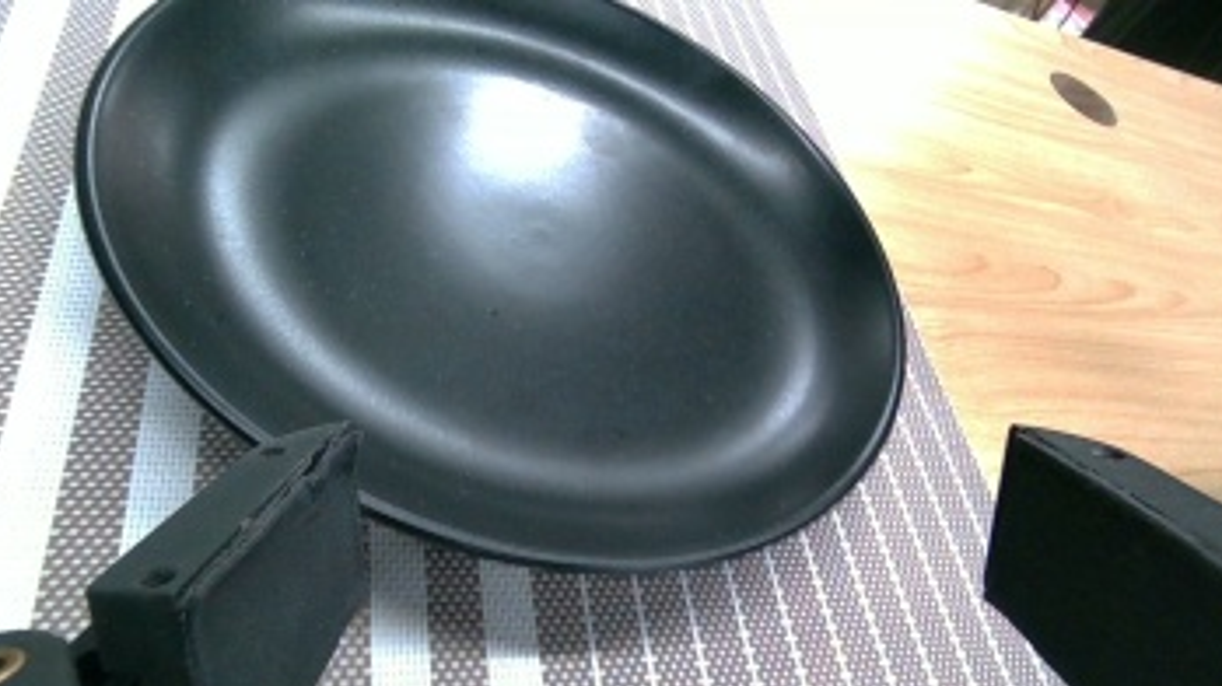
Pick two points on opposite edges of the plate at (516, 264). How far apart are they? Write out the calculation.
Actual span: about 19.7 cm
Edges: (110, 285), (894, 285)
Span in pixels = 894 - 110 = 784 px
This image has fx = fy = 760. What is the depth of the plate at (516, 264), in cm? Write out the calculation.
Depth = focal length * actual span / span in pixels = 760 * 19.7 / 784 = 19.1 cm
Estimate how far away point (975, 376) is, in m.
0.266
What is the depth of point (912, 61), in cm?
39.2
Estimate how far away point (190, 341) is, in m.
0.144
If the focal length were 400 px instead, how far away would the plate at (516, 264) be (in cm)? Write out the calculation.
Depth = focal length * actual span / span in pixels = 400 * 19.7 / 784 = 10.1 cm
